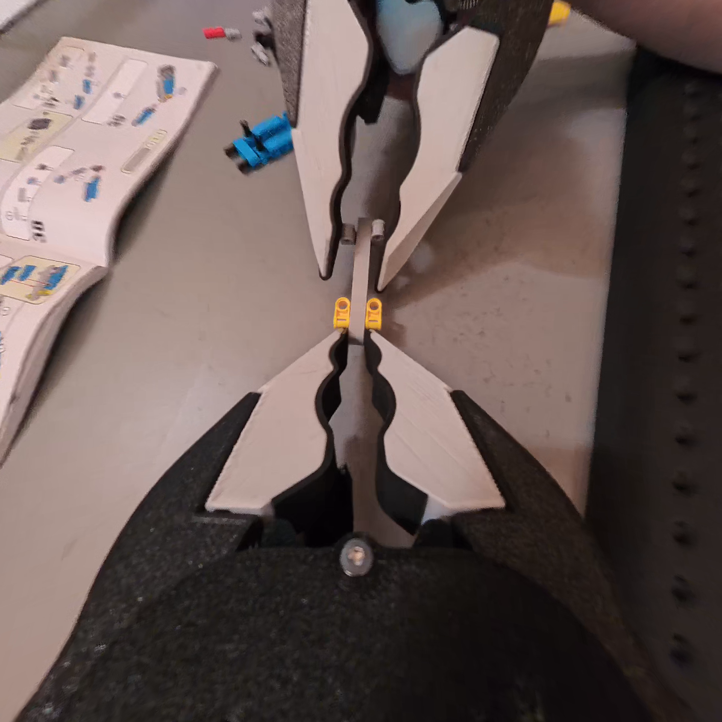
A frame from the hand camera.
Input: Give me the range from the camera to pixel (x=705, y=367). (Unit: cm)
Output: 15.3cm
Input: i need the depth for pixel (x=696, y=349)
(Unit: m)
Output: 0.156m
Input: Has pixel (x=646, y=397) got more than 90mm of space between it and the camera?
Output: Yes
